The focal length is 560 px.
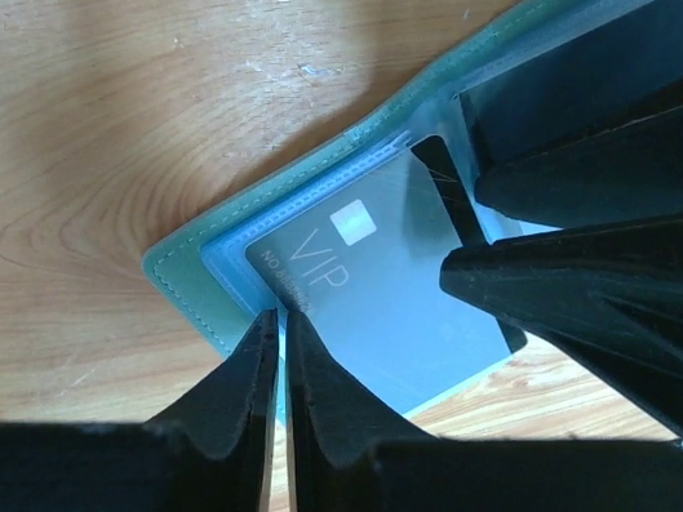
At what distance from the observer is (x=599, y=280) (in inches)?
4.07

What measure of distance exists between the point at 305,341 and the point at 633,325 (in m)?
0.062

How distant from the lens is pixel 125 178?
0.392 feet

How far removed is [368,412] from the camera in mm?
82

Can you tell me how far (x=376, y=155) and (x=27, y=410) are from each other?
0.113 metres

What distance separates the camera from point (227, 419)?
76mm

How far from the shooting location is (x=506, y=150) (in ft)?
0.467

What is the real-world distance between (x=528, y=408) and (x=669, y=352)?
0.134 meters

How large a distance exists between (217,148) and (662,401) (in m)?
0.109

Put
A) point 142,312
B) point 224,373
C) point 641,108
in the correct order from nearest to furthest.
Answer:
point 224,373, point 641,108, point 142,312

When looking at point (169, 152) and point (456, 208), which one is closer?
point (169, 152)

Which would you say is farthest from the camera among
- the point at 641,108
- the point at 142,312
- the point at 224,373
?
the point at 142,312

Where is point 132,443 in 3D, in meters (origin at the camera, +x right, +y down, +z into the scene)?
(-0.012, 0.011, 0.031)

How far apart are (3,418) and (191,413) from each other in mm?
98

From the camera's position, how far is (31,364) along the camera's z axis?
13.4 centimetres

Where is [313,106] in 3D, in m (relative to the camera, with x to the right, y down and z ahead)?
(-0.007, -0.034, 0.128)

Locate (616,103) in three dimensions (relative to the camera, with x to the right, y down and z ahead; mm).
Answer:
(67, -38, 144)

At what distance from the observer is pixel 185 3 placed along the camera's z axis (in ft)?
0.349

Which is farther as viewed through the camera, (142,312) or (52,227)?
(142,312)

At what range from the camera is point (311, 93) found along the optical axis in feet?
0.415

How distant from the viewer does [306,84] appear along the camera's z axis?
0.410 ft

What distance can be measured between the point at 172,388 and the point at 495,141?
10.9cm

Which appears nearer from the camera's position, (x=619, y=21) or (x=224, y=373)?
(x=224, y=373)
